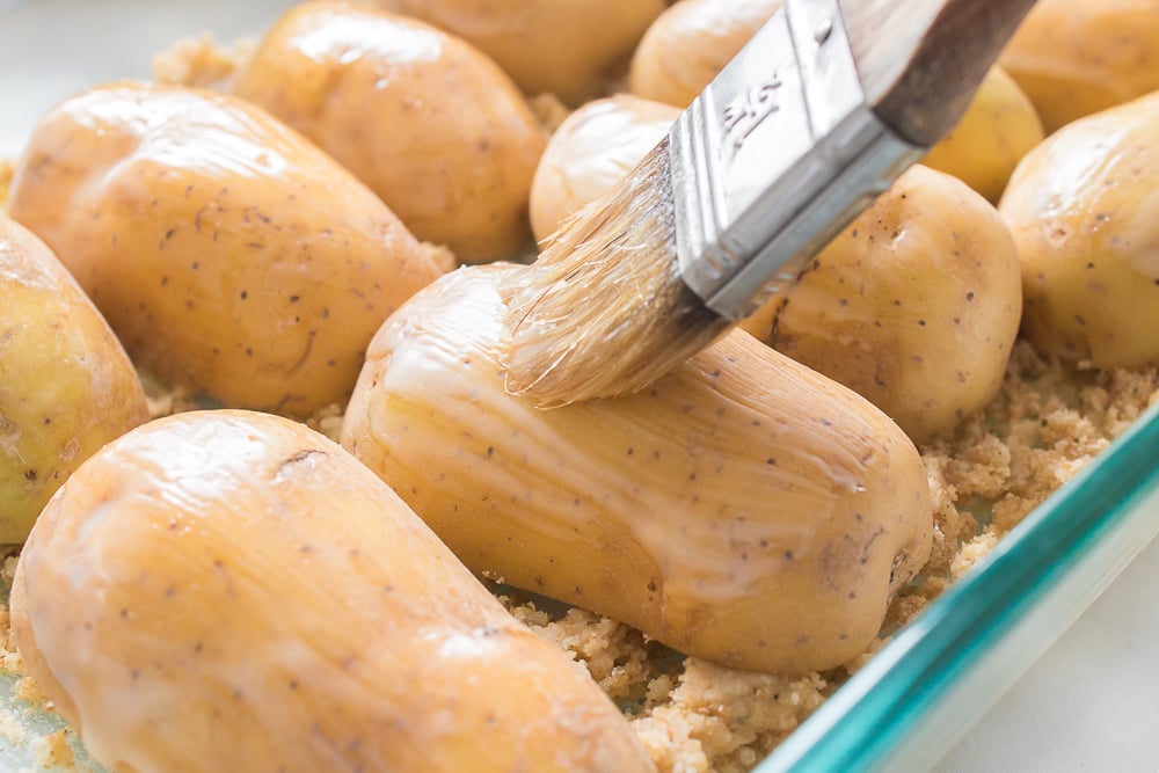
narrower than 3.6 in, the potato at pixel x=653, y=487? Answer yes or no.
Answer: Yes
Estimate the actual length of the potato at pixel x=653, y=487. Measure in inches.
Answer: 3.3
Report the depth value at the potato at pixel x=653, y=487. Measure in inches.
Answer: 10.0
